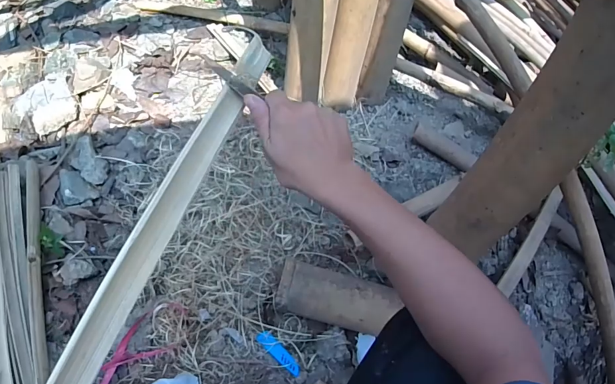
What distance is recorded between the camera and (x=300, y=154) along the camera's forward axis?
395 mm

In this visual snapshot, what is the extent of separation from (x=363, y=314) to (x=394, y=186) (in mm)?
306

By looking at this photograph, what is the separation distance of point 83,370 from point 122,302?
63 mm

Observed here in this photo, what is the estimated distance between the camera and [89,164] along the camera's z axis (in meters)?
0.763

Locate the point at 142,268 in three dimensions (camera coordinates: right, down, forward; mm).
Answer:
(-133, 62, 307)

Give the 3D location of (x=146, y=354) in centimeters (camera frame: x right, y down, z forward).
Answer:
(-26.0, 27.2, 60.5)

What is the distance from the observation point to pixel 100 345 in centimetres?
26.5

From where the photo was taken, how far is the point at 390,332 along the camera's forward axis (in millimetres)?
423

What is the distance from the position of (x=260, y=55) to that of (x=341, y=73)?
440mm

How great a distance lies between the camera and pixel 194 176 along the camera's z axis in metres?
0.364

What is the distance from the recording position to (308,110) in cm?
40.1

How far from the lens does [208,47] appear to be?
3.428ft

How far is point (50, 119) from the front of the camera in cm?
78.3

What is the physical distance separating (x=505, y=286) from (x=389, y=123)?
46.4cm

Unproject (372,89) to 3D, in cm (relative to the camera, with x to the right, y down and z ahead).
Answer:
(16.5, -24.7, 97.1)

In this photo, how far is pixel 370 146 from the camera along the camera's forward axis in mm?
904
